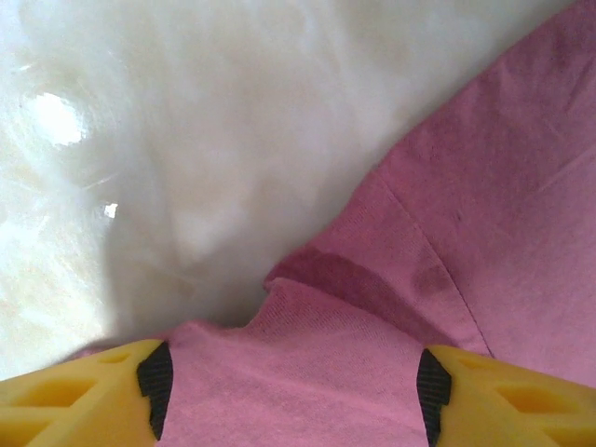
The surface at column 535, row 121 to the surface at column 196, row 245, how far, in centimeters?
9.7 cm
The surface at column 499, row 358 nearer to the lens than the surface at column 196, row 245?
no
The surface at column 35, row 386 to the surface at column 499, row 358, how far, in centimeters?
13.4 cm
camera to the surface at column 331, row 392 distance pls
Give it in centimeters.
11.0 cm
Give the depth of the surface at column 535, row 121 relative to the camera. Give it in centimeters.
9.8 cm
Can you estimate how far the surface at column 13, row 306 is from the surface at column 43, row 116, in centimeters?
5.3 cm
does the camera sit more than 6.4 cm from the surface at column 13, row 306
yes
